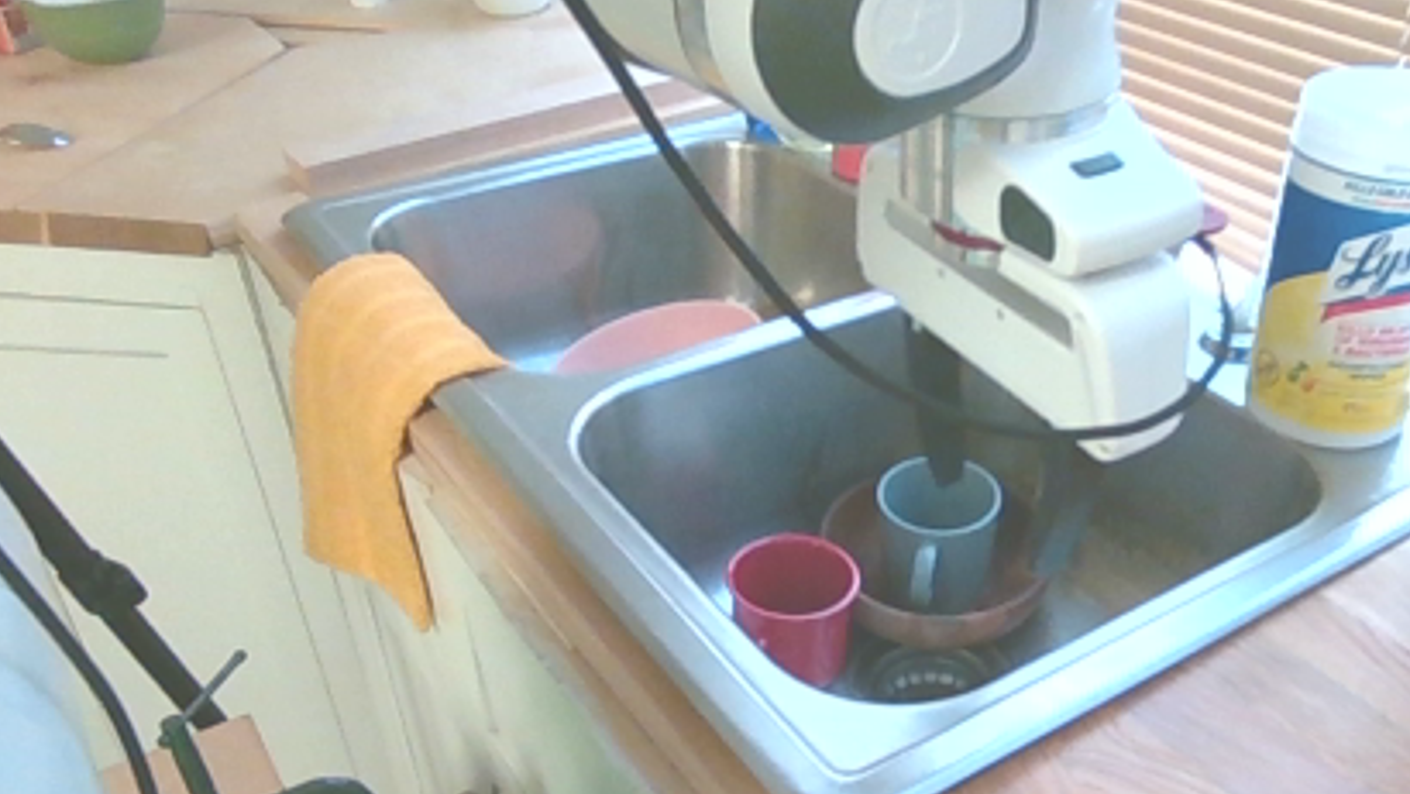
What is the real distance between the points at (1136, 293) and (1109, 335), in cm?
1.9
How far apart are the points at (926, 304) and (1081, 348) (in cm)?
11.4
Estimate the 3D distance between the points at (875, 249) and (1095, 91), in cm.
16.6
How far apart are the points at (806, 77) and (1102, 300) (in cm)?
14.1
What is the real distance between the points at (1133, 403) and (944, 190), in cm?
11.1
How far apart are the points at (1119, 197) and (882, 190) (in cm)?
15.4
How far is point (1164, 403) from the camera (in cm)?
52.6
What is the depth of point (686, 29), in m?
0.453
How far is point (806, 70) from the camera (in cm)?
42.1
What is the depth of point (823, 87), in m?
0.425
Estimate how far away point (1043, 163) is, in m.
0.504
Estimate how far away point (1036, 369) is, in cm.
55.7
